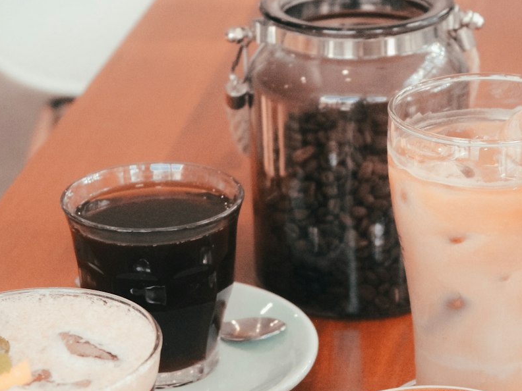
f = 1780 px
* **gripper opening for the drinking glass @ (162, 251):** 2.8 inches
